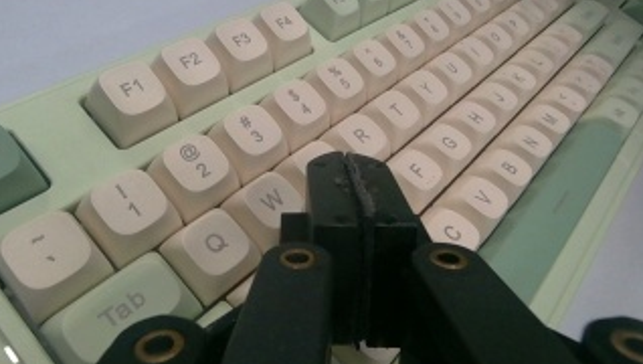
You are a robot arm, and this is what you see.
### Say whether the point at (575,142) is located less than 10 cm from the camera that shot this. (yes/no)
No

### how far is the point at (575,142) from the point at (629,71) in real life
(Unit: centimeters)
7.1 cm

### Which lies at the greater depth: the point at (563,241) or the point at (617,274)?
The point at (617,274)

### If I drew a straight line from the point at (563,241) to the point at (466,274), how long would it be? (Unit: centimeters)
8.5 cm

### What is the distance between the camera and the point at (466,274)? (Unit: centimeters)
6.9 cm

### Would you say the point at (201,302) or the point at (257,288) is farther from the camera?
The point at (201,302)

### What is the distance between the camera and the point at (629,71)? (Unit: centimeters)
20.4 cm

